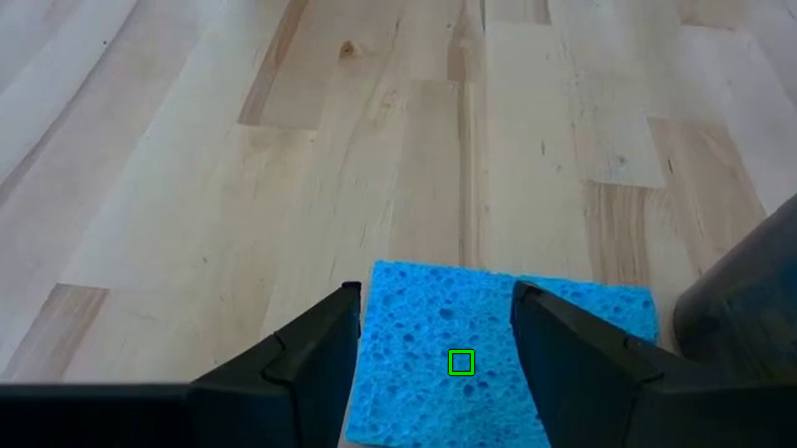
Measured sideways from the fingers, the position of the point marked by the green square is 1.0 cm to the right.
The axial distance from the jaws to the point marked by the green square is 1.6 cm.
